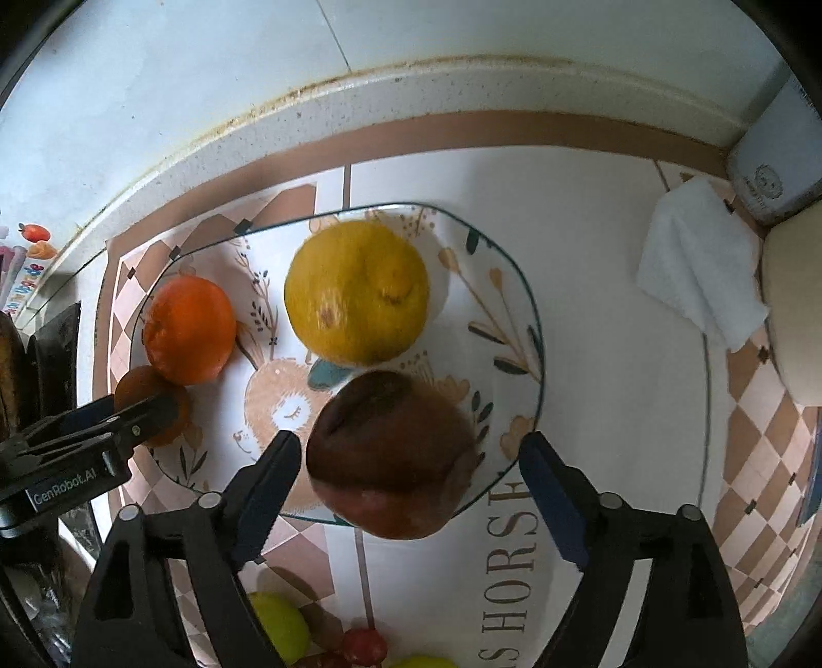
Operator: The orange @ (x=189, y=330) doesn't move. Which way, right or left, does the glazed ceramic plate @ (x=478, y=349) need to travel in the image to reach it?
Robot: Left
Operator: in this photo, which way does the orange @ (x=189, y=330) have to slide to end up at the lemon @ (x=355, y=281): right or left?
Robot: Right
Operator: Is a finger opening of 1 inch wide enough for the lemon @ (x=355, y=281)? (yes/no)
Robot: No
